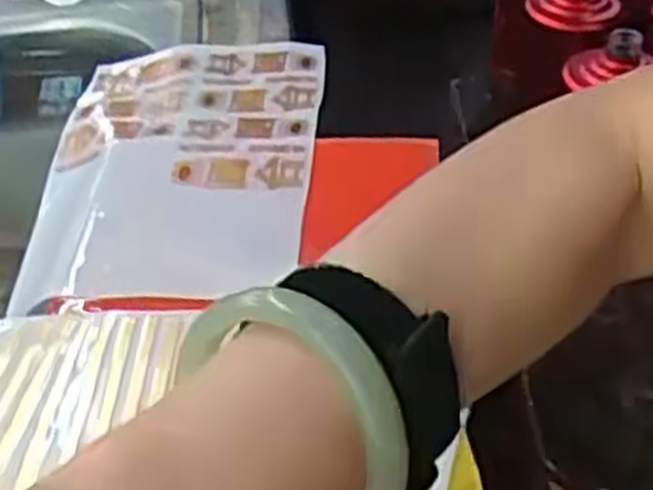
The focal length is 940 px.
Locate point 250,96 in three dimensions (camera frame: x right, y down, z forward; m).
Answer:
(-0.056, -0.110, 0.690)

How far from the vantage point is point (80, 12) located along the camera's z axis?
825 mm

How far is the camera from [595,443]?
2.163 ft

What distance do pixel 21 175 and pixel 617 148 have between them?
577 mm

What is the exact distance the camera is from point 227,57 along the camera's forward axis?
29.07 inches

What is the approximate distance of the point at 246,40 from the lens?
0.780 m

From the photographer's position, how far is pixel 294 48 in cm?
73.8

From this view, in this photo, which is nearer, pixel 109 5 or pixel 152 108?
pixel 152 108

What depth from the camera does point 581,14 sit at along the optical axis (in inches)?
32.66

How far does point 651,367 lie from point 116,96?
0.455 meters

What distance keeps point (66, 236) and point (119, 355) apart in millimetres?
148

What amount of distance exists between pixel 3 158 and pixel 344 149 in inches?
11.95

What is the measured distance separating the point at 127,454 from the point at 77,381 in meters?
0.277

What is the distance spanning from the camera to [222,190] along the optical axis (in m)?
0.594

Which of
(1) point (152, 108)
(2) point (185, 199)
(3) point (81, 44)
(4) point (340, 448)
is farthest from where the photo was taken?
(3) point (81, 44)

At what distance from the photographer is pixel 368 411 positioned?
0.231m

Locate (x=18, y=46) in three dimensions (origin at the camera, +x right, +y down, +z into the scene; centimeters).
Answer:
(-26.9, -17.3, 80.9)

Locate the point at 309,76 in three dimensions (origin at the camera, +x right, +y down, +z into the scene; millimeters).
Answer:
(-13, -127, 704)

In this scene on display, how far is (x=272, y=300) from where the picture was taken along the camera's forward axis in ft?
0.791

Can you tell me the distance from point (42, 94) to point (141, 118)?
0.516 feet

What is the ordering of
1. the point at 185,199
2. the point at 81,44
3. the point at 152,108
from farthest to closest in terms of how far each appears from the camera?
the point at 81,44, the point at 152,108, the point at 185,199

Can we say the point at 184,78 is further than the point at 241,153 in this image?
Yes
